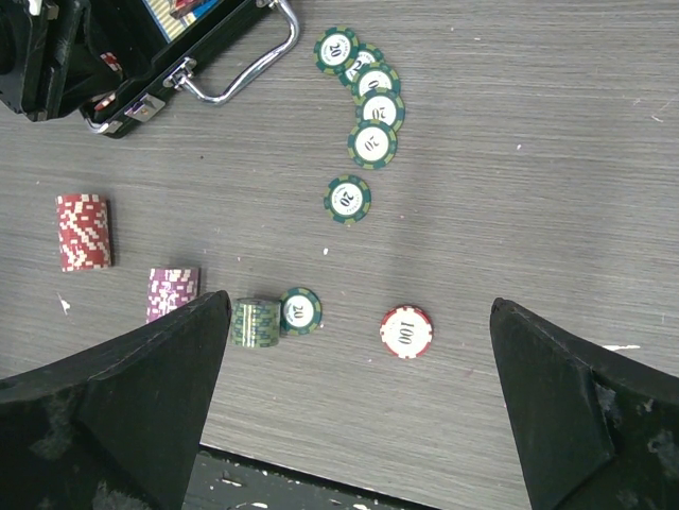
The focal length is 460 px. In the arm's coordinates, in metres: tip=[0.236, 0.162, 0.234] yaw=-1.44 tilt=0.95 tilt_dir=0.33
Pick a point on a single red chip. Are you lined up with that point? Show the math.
Single red chip: at (406, 332)
Going straight down, the gripper lands at: (436, 288)
Error right in the picture ≈ -0.022 m
Error up in the picture ≈ -0.034 m
Picture right, in the arm's axes = (cos(yaw), sin(yaw)) = (cos(-1.44), sin(-1.44)) = (0.130, -0.991)
Picture up, in the arm's axes = (-sin(yaw), cos(yaw)) = (0.991, 0.130)
Move = error right * picture right + error up * picture up = -0.022 * (0.130, -0.991) + (-0.034) * (0.991, 0.130) = (-0.037, 0.017) m
New position = tip + move = (0.236, 0.162) + (-0.037, 0.017) = (0.199, 0.179) m
Length of the move = sqrt((-0.037)^2 + 0.017^2) = 0.041 m
Lined up (within 0.02 m)? 0.041 >= 0.02, so no
